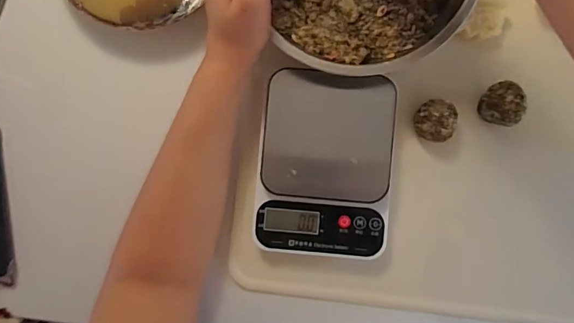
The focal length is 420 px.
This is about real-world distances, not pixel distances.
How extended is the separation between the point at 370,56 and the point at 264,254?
22.3 cm

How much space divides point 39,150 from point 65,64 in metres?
0.111

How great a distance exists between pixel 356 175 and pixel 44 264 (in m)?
0.405

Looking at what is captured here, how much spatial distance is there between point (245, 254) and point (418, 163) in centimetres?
20.0

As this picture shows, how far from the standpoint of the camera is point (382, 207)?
1.333ft

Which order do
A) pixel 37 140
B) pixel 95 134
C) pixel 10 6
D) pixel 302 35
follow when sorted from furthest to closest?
pixel 95 134 > pixel 37 140 > pixel 10 6 > pixel 302 35

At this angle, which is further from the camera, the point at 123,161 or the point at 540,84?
the point at 123,161

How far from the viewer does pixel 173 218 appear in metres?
0.366

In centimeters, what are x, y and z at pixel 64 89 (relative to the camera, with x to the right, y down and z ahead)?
(-27.7, -8.9, 51.7)

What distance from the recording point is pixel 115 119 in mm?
570

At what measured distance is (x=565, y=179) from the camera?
1.299 feet

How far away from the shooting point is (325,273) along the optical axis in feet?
1.421

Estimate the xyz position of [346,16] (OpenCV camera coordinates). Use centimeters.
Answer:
(5.5, -13.2, 38.1)

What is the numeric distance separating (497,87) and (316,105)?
0.170 m

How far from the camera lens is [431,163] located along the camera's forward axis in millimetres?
426

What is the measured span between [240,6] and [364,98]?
0.145 metres

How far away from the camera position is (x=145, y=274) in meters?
0.350

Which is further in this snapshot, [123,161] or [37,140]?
[123,161]

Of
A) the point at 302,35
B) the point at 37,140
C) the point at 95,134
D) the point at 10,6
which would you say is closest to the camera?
the point at 302,35

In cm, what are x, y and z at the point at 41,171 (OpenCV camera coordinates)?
(-30.5, 1.3, 51.6)

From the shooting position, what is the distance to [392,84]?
1.299 ft

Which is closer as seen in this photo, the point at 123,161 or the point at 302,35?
the point at 302,35

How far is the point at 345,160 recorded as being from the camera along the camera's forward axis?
39.8cm
